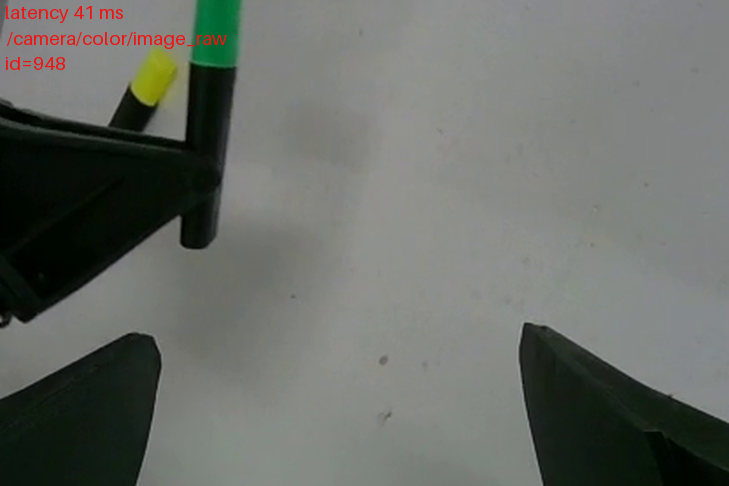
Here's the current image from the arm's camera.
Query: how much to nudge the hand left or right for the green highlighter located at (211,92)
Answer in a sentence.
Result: The side-to-side move that centers the gripper on the green highlighter located at (211,92) is 0.05 m left.
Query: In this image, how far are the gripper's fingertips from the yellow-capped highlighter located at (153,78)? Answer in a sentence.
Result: The yellow-capped highlighter located at (153,78) is located 0.37 m from the end effector's fingertips.
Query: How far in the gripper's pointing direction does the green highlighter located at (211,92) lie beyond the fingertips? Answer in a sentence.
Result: Looking down the gripper's axis, the fingertips are behind the green highlighter located at (211,92) by 0.13 m.
